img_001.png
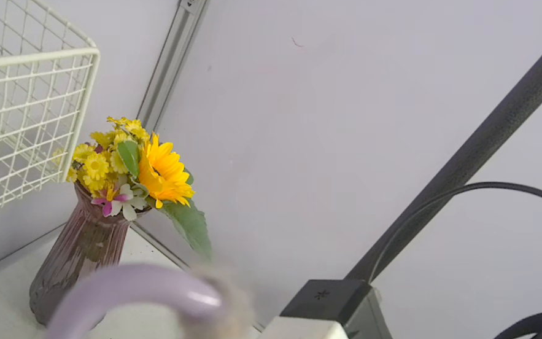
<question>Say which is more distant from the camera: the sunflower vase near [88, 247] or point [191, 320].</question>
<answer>The sunflower vase near [88, 247]</answer>
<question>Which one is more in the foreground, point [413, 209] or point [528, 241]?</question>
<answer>Point [413, 209]</answer>
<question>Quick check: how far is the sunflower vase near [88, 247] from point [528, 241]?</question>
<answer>57.9 centimetres</answer>
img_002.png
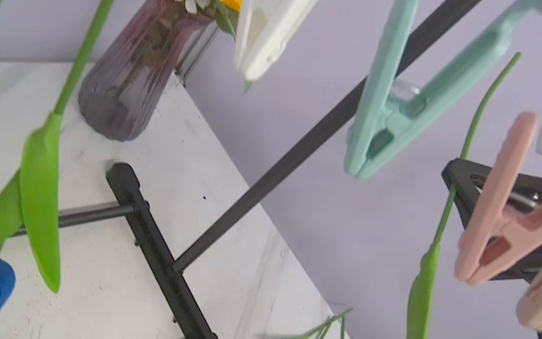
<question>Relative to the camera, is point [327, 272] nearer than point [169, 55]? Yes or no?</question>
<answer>No</answer>
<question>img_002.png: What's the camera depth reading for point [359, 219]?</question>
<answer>74.2 centimetres</answer>
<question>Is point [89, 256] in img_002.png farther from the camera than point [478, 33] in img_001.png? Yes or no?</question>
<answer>No</answer>
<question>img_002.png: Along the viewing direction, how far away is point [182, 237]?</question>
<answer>56.8 centimetres</answer>
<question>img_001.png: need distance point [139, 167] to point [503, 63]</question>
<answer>45.7 centimetres</answer>
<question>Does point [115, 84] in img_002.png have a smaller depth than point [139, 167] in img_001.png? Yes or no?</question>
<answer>No</answer>
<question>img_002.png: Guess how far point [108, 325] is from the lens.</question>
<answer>41.4 centimetres</answer>
